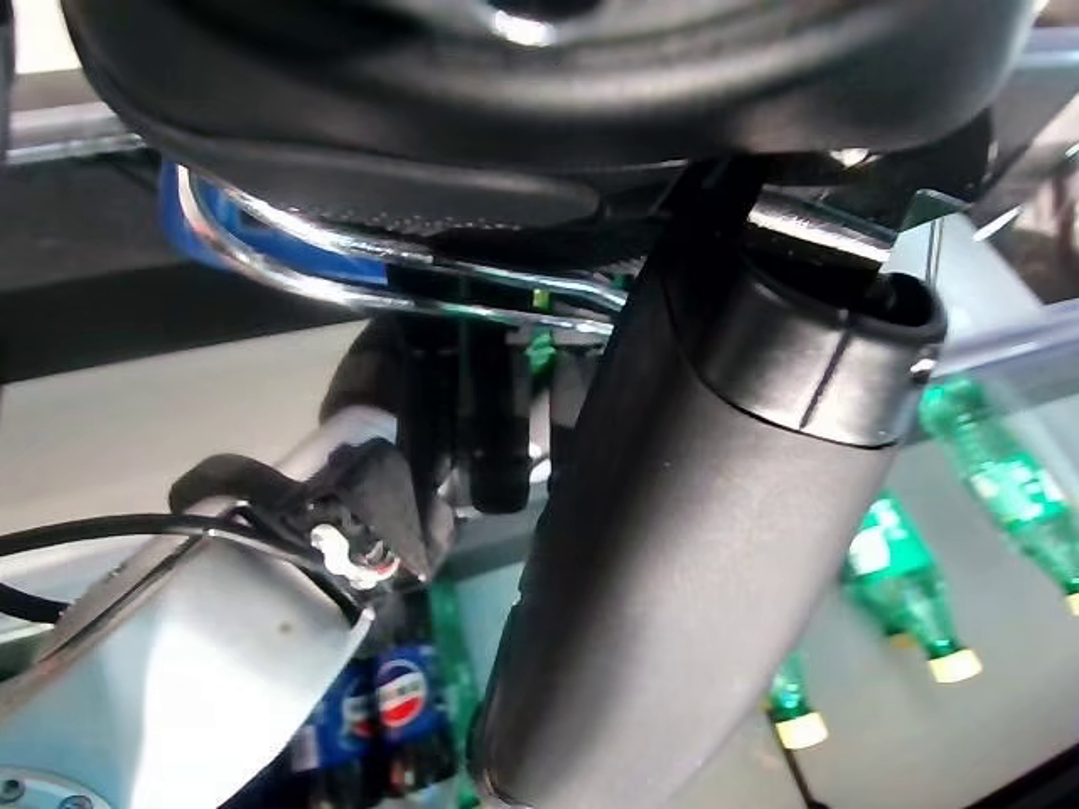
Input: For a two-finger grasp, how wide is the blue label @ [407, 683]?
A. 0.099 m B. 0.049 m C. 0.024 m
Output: B
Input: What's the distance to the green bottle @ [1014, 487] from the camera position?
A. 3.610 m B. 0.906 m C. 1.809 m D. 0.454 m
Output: D
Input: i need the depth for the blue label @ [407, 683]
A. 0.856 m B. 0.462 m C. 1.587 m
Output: B
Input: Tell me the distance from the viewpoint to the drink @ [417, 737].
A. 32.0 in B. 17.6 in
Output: B
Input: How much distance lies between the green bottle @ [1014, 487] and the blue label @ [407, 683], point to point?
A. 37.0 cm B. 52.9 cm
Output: B
